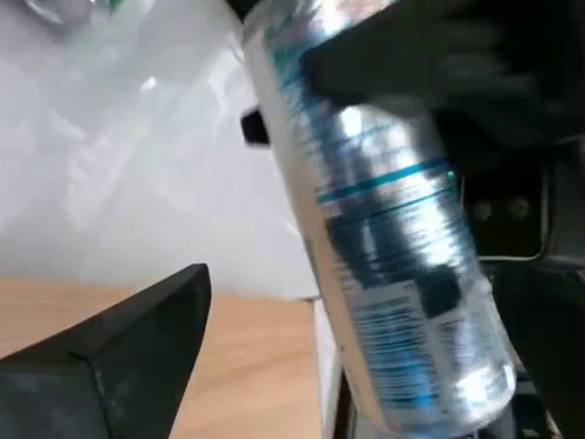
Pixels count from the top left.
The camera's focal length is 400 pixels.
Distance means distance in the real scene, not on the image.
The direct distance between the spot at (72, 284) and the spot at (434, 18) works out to twenty centimetres.
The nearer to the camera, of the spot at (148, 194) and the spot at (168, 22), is the spot at (148, 194).
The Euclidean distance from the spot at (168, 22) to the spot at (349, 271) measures thirty-six centimetres.
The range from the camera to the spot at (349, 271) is twelve centimetres.
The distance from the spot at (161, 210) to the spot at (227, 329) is eleven centimetres.
